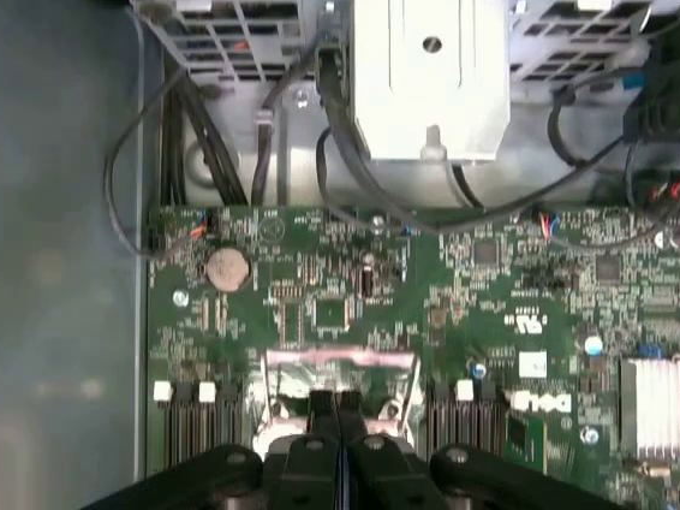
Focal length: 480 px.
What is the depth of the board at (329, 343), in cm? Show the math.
Real size ≈ 22.5 cm
Edges: (148, 330), (619, 364)
Size in the image = √((619 − 148)² + (364 − 330)²) = 472 px
Depth = focal length × real size / size in the image = 480 × 22.5 / 472 = 22.9 cm
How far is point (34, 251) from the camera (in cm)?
14.1
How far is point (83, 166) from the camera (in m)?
0.17
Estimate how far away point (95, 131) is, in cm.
18.3
